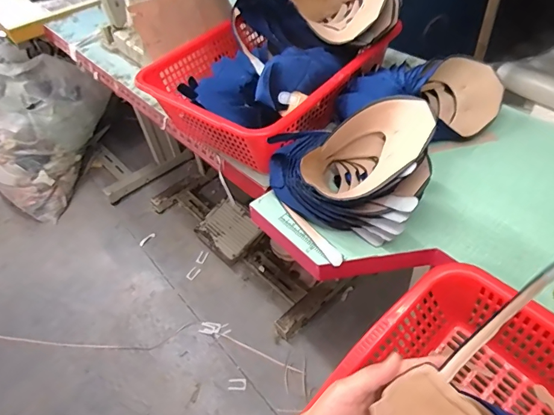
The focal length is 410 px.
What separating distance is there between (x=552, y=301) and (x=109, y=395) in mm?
1154

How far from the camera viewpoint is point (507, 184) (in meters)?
0.61

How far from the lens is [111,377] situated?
122.5 centimetres

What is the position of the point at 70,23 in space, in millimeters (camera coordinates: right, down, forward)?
(-573, -515, 1172)

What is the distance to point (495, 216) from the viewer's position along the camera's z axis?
22.43 inches

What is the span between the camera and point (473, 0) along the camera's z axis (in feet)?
4.65

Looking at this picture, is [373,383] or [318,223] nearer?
[373,383]

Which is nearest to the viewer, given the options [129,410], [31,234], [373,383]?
[373,383]

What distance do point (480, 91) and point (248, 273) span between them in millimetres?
943

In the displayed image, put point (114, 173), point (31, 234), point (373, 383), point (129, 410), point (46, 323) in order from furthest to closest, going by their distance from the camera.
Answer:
1. point (114, 173)
2. point (31, 234)
3. point (46, 323)
4. point (129, 410)
5. point (373, 383)

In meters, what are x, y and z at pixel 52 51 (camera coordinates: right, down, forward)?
(-0.842, -0.589, 1.586)

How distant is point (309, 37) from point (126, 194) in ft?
4.01

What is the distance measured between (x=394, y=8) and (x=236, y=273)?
3.236 ft

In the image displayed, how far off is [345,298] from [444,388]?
0.96m

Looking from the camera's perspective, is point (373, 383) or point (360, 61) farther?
point (360, 61)

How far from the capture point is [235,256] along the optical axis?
139.8 centimetres

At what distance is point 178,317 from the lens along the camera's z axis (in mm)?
1358

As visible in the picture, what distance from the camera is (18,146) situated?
153.5 cm

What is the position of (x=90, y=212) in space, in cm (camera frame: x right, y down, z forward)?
(-75.7, 2.1, 170.4)

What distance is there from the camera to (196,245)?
1494 millimetres

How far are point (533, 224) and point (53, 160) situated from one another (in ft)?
5.30

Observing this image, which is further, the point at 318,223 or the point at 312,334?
the point at 312,334

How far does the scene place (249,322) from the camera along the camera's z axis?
1305 millimetres
